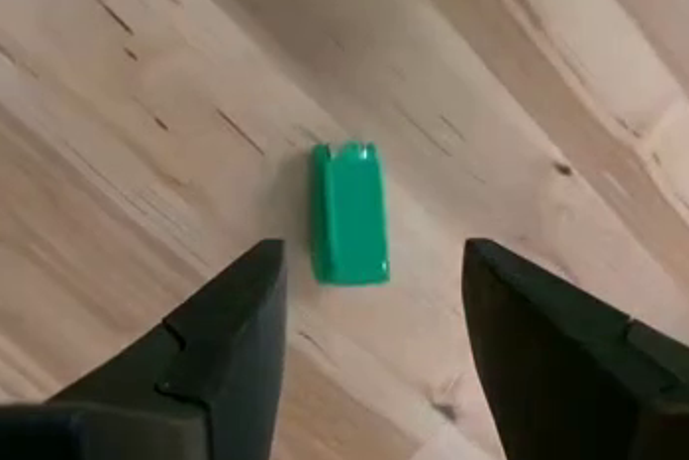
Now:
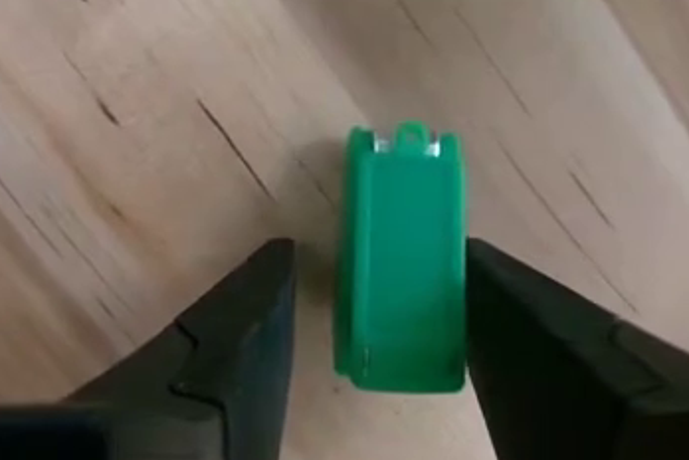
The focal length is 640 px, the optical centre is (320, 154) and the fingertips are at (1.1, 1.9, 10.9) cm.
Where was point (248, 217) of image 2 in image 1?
[258, 176]
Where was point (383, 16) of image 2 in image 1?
[318, 42]
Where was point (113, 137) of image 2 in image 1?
[168, 139]
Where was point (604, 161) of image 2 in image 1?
[456, 104]
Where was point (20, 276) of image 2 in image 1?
[126, 234]
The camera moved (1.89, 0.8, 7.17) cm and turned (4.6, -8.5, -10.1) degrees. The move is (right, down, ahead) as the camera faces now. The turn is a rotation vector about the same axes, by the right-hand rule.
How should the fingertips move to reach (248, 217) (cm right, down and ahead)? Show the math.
In image 1: (258, 176)
Lens distortion: small
Corrected for the turn = (258, 176) rotated by (-4.6, 8.5, 10.1) degrees = (345, 224)
Shift in x = 345 - 248 = 97 px
Pixels from centre = 345 - 320 = 25 px
Depth = (focal length * move right - pixels from centre * move ahead) / shift = (640 * 1.89 - 25 * 7.17) / 97 = (1209.6 - 179.25) / 97 = 1030.35 / 97 = 10.6 cm
Right of the camera = (x - centre x) * depth / focal length = (248 - 320) * 10.6 / 640 = -1.2 cm
Down from the camera = (y - centre y) * depth / focal length = (217 - 154) * 10.6 / 640 = 1.0 cm
Offset = (right, down, depth) - fingertips = (-1.2, 1.0, 10.6) - (1.1, 1.9, 10.9) = (-2.3, -0.9, -0.3) cm
Between the fingers? maybe
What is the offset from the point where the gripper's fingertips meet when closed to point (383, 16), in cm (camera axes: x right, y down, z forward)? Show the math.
In image 1: (318, 42)
Lens distortion: small
Corrected for the turn = (318, 42) rotated by (-4.6, 8.5, 10.1) degrees = (428, 103)
Shift in y = 103 - 16 = 87 px
Pixels from centre = 103 - 154 = -51 px
Depth = (focal length * move down - pixels from centre * move ahead) / shift = (640 * 0.8 - (-51) * 7.17) / 87 = (512 - (-365.67)) / 87 = 877.67 / 87 = 10.1 cm
Right of the camera = (x - centre x) * depth / focal length = (383 - 320) * 10.1 / 640 = 1.0 cm
Down from the camera = (y - centre y) * depth / focal length = (16 - 154) * 10.1 / 640 = -2.2 cm
Offset = (right, down, depth) - fingertips = (1.0, -2.2, 10.1) - (1.1, 1.9, 10.9) = (-0.1, -4.1, -0.8) cm
Between the fingers? no
